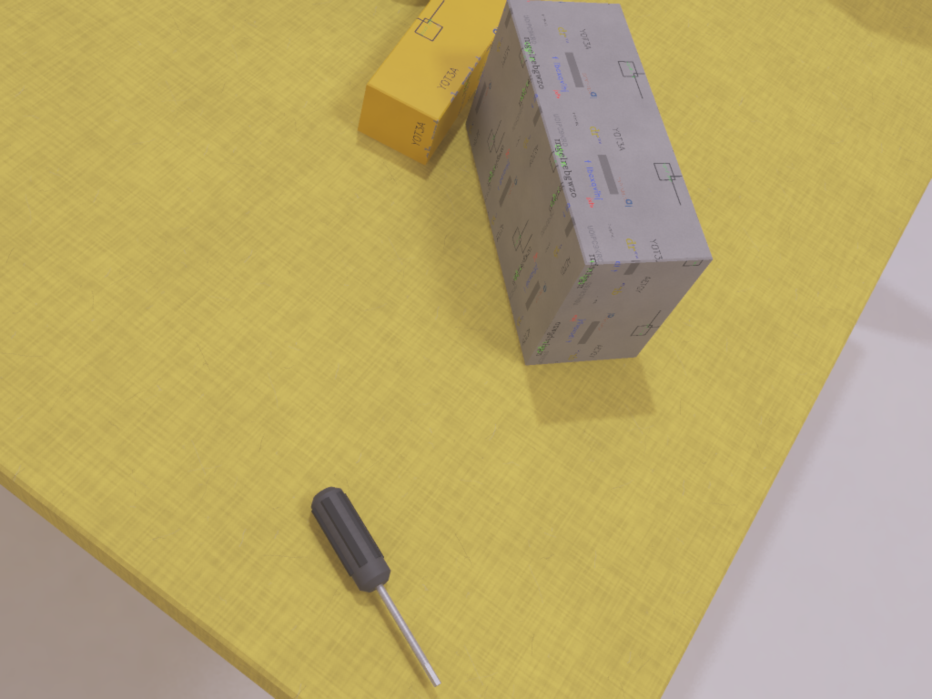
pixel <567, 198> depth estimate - 45.1 cm
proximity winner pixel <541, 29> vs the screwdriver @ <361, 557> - the screwdriver @ <361, 557>
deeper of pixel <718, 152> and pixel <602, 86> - pixel <718, 152>
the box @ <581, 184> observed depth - 45.7 cm
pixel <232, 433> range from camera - 46.3 cm
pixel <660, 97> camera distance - 63.9 cm
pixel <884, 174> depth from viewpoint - 65.3 cm
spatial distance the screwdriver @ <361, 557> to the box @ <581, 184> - 19.6 cm
